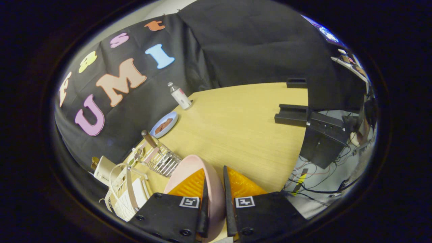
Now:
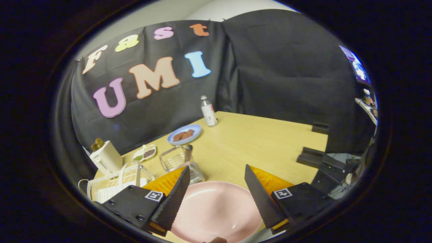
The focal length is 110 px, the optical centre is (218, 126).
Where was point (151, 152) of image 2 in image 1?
[139, 152]
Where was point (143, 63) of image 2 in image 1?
[106, 73]
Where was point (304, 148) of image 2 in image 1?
[281, 105]
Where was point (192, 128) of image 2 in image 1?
[170, 117]
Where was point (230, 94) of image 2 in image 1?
[201, 73]
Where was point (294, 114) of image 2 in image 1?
[271, 79]
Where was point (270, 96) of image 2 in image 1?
[241, 66]
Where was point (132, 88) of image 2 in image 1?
[104, 100]
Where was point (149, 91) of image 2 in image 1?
[120, 97]
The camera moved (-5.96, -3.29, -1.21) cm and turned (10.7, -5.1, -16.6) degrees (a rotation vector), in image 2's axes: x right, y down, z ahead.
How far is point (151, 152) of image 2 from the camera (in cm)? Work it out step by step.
In image 1: (139, 152)
Lens distortion: too large to triangulate
Depth ≈ 47.2 cm
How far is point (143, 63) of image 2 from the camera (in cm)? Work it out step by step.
In image 1: (106, 73)
Lens distortion: too large to triangulate
Depth ≈ 60.9 cm
